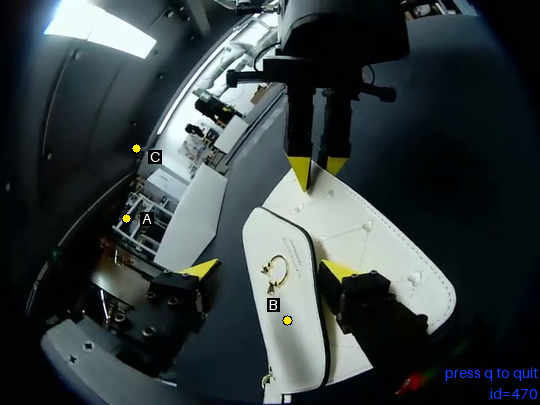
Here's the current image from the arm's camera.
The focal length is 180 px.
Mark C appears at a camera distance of 15 feet.
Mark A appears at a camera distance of 9 feet.
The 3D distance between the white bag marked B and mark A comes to 13 feet.
